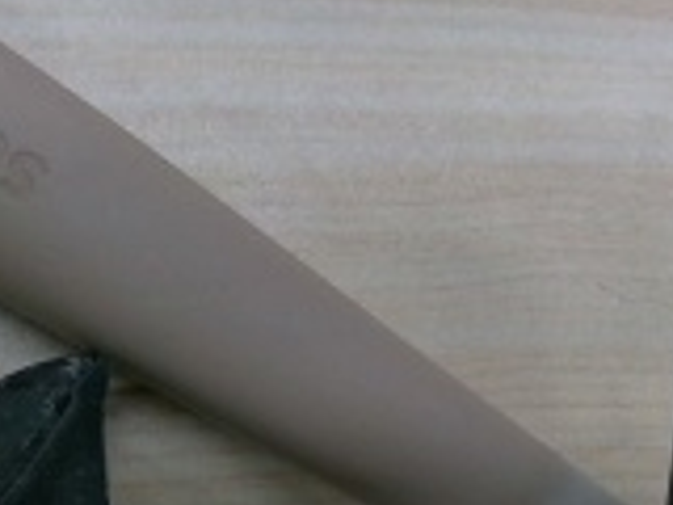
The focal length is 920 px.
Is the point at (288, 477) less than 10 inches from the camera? yep
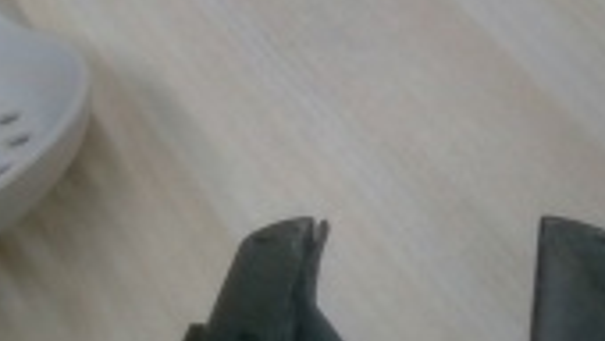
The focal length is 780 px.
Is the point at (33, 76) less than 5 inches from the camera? nope
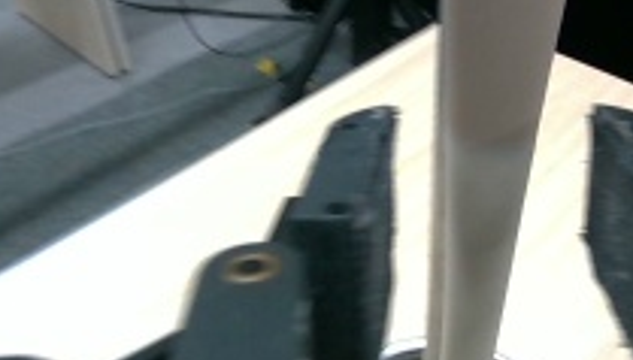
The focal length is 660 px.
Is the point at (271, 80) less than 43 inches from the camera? nope
